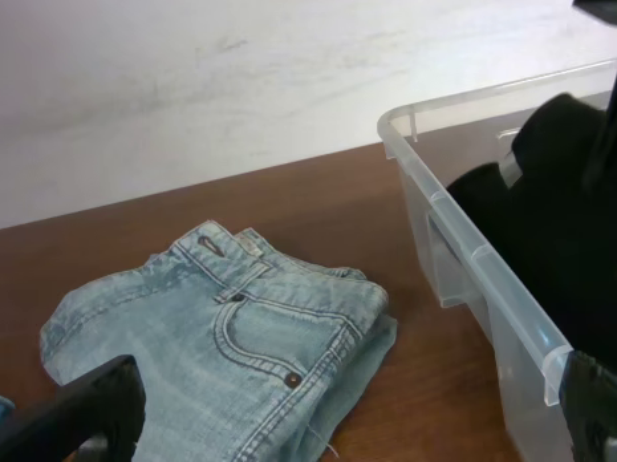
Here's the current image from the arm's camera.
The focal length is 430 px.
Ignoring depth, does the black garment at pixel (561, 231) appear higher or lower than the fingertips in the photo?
higher
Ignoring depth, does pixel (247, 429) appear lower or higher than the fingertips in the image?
lower
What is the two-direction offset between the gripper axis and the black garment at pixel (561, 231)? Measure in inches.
4.4 inches right, then 1.4 inches down
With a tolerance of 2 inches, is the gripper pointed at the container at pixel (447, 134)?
nope
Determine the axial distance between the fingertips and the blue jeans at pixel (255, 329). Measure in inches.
approximately 6.6 inches
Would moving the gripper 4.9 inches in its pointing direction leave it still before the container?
yep
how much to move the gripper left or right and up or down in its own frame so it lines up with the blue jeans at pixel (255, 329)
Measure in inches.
2.8 inches left, then 5.0 inches down
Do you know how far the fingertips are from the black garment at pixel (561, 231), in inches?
approximately 7.2 inches
